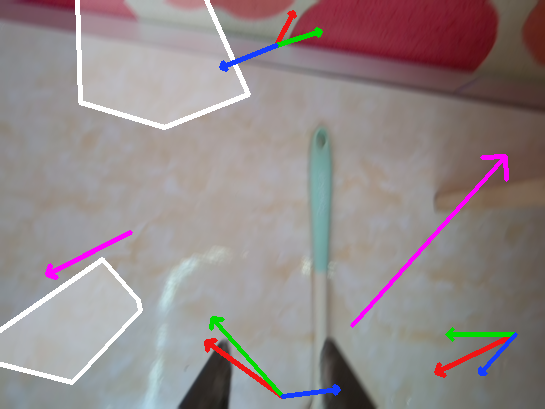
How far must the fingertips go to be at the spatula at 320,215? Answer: approx. 13.5 centimetres
